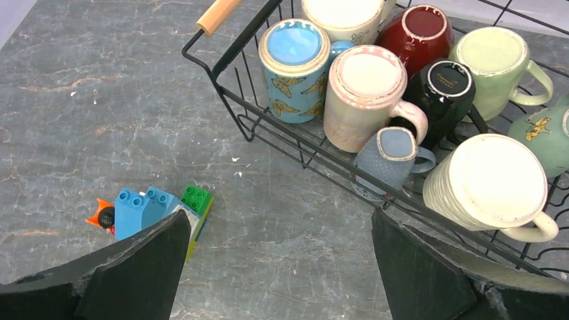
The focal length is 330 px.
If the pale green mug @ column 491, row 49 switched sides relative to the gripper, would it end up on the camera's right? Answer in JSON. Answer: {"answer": "no"}
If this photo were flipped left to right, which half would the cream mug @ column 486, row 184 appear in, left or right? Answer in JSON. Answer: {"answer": "left"}
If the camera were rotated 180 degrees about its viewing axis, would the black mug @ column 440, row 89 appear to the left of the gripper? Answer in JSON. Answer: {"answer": "yes"}
